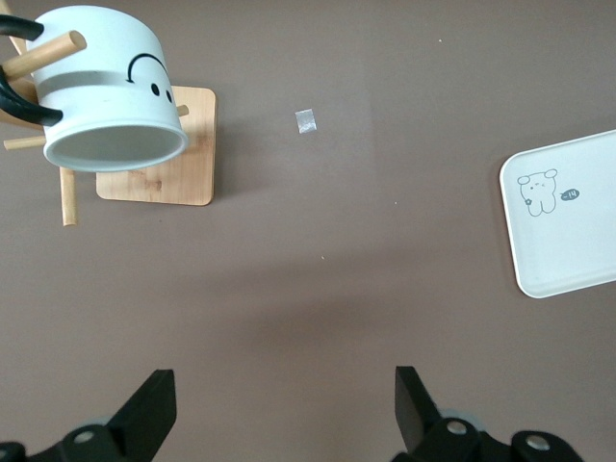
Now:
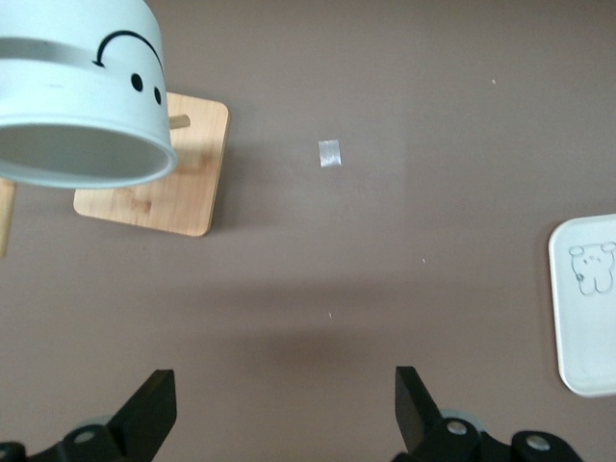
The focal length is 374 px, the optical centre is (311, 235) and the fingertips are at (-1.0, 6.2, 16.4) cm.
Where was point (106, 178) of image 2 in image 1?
[136, 161]
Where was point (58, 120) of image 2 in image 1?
[113, 123]
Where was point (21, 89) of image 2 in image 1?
[86, 106]
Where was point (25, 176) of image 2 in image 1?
[82, 166]
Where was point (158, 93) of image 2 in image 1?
[169, 95]
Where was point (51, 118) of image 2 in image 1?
[108, 123]
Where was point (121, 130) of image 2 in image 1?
[151, 124]
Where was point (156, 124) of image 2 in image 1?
[171, 117]
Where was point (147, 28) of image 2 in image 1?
[154, 48]
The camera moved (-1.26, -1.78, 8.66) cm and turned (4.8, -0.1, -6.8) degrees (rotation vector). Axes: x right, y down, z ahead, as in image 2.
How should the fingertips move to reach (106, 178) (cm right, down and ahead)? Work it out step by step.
Match in image 1: (136, 161)
Lens distortion: small
Without the rotation = (136, 161) rotated by (-4.8, 0.1, 6.8) degrees = (147, 173)
Parallax in x = 147 - 106 = 41 px
Pixels from centre = 147 - 311 = -164 px
Depth = (focal length · move right - pixels from centre · move ahead) / parallax = (374 · (-1.26) - (-164) · 8.66) / 41 = (-471.24 - (-1420.24)) / 41 = 949 / 41 = 23.1 cm
Right of the camera = (x - centre x) · depth / focal length = (106 - 311) · 23.1 / 374 = -12.7 cm
Down from the camera = (y - centre y) · depth / focal length = (178 - 235) · 23.1 / 374 = -3.5 cm
Offset = (right, down, depth) - fingertips = (-12.7, -3.5, 23.1) - (-1.0, 6.2, 16.4) = (-11.7, -9.7, 6.7) cm
Would the fingertips close on that exact spot? no
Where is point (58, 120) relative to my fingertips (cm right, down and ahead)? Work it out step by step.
Match in image 1: (113, 123)
Lens distortion: small
Without the rotation = (113, 123) rotated by (-4.8, 0.1, 6.8) degrees = (131, 135)
Parallax in x = 131 - 58 = 73 px
Pixels from centre = 131 - 311 = -180 px
Depth = (focal length · move right - pixels from centre · move ahead) / parallax = (374 · (-1.26) - (-180) · 8.66) / 73 = (-471.24 - (-1558.8)) / 73 = 1087.56 / 73 = 14.9 cm
Right of the camera = (x - centre x) · depth / focal length = (58 - 311) · 14.9 / 374 = -10.1 cm
Down from the camera = (y - centre y) · depth / focal length = (120 - 235) · 14.9 / 374 = -4.6 cm
Offset = (right, down, depth) - fingertips = (-10.1, -4.6, 14.9) - (-1.0, 6.2, 16.4) = (-9.1, -10.8, -1.5) cm
Would the fingertips close on that exact spot? no
